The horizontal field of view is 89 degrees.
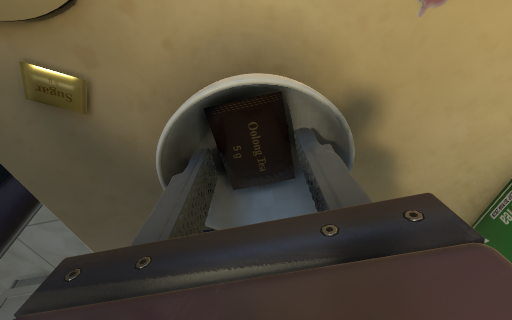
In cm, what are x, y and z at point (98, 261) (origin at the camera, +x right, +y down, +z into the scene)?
(-4.6, 2.9, 7.6)

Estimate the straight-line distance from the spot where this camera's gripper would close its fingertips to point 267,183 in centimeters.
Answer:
3.9

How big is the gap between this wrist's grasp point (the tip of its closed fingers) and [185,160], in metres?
0.05

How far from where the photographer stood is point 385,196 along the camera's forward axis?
273 millimetres

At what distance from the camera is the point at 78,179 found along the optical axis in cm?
23.7

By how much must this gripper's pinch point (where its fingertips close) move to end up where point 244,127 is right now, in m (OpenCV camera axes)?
(-0.007, -0.018, -0.007)

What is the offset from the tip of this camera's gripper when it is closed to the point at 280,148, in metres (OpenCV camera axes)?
(0.019, -0.004, 0.006)

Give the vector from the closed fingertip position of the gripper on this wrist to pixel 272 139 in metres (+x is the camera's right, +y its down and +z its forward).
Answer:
(0.013, -0.010, 0.001)

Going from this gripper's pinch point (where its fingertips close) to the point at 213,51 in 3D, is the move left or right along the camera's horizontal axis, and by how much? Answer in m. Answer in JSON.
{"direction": "left", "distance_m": 0.028}

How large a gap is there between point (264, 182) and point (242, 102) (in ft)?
0.24

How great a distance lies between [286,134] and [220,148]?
0.05 metres

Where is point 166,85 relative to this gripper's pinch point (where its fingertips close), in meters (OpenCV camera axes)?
(-0.063, -0.050, 0.004)

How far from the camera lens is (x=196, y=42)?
173mm

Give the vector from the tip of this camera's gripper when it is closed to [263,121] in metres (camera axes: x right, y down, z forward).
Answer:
(0.006, -0.022, -0.009)

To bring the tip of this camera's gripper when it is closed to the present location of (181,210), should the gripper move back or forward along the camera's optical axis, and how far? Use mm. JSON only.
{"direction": "back", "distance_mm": 71}

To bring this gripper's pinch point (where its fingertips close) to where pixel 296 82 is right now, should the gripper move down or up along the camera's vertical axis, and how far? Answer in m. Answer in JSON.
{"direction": "up", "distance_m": 0.036}

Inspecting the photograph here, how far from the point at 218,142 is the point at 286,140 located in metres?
0.05

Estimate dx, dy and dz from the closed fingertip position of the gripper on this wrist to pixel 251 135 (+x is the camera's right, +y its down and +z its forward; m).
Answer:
(-0.002, -0.013, -0.002)

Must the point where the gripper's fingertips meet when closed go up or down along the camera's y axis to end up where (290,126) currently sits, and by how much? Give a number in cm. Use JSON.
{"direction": "up", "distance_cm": 2.2}

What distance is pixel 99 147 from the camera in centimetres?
21.8
